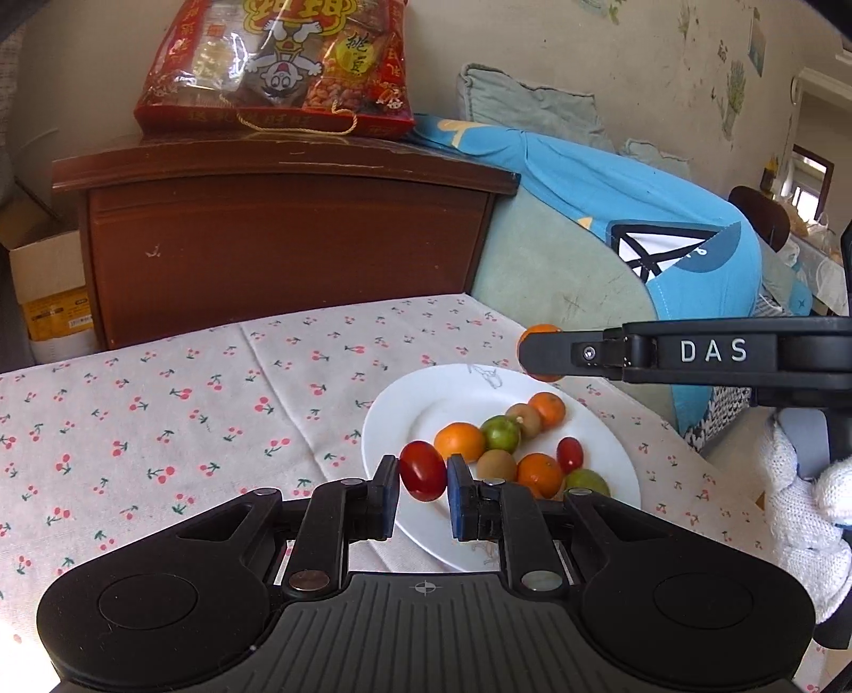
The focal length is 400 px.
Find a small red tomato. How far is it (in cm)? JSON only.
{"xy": [421, 465], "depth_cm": 14.0}
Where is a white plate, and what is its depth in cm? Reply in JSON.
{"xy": [433, 398], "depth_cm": 30.5}
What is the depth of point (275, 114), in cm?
42.2
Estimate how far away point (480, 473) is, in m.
0.239
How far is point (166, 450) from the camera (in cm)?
21.2
